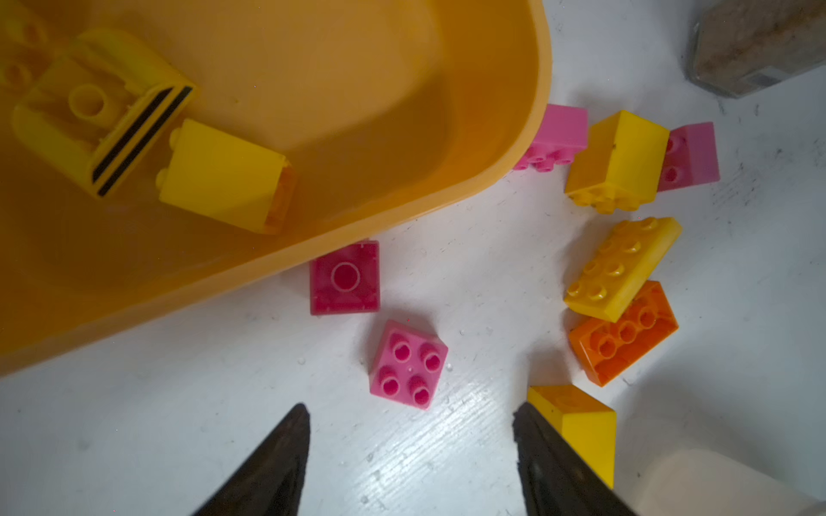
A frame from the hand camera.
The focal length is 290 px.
**Which side of the gripper, left or right, faces toward the yellow block near x=615, y=170 in the camera image?
[A] right
[B] left**
[A] right

**If the image were rotated 180 degrees, which side of the yellow block near x=615, y=170 would the dark pink square plastic brick near x=345, y=271 be on, right or left?
[A] left
[B] right**
[B] right

**Trimming the image from the bottom edge upward, which of the yellow block near x=615, y=170 or the small pink studded plastic cube near x=405, y=371 stays visible longer?
[A] the yellow block
[B] the small pink studded plastic cube**
[A] the yellow block

**Discarding the one that sits higher in the picture, which of the small pink studded plastic cube near x=405, y=371 or the dark pink square plastic brick near x=345, y=271 is kept?
[A] the small pink studded plastic cube
[B] the dark pink square plastic brick**
[A] the small pink studded plastic cube

**If y counts upward from the bottom of the image, does min(y of the dark pink square plastic brick near x=345, y=271, y of the yellow block near x=615, y=170) equal the y of the dark pink square plastic brick near x=345, y=271?
[A] yes
[B] no**
[A] yes

